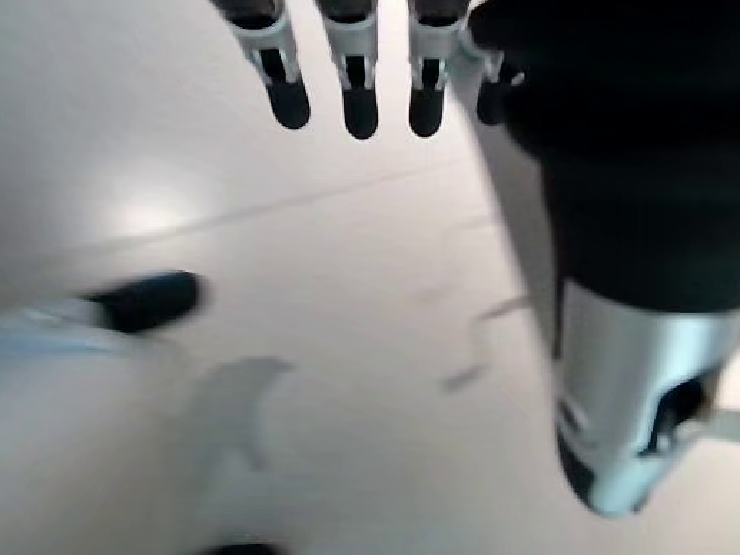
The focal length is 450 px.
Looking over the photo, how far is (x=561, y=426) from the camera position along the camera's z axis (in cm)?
10.7

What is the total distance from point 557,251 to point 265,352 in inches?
22.29

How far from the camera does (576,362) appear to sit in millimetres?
92

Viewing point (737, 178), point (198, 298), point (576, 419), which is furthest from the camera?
point (198, 298)

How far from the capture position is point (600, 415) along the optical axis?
0.309ft

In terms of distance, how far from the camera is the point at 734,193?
5.8cm

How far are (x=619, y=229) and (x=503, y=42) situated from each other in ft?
0.114

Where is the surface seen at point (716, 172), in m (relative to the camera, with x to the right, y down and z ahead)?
(0.047, -0.014, 0.057)

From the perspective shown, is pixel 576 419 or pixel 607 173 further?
pixel 576 419

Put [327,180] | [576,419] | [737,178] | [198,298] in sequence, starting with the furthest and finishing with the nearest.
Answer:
[327,180] > [198,298] > [576,419] > [737,178]

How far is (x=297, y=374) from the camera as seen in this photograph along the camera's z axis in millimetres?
618

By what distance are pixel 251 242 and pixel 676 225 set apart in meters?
0.618

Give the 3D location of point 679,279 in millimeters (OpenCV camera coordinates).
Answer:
(51, 0, 69)

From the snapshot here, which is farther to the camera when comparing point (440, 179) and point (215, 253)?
point (440, 179)

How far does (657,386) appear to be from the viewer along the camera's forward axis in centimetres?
8.3

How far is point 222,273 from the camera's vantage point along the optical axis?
623 mm

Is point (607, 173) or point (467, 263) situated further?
point (467, 263)

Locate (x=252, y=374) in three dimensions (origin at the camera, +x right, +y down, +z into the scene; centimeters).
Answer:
(-15.2, 12.6, 60.2)

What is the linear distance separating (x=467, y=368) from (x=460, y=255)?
18.5 cm

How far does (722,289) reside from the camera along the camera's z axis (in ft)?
0.223

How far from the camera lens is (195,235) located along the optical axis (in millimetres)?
627

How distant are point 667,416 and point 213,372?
572mm
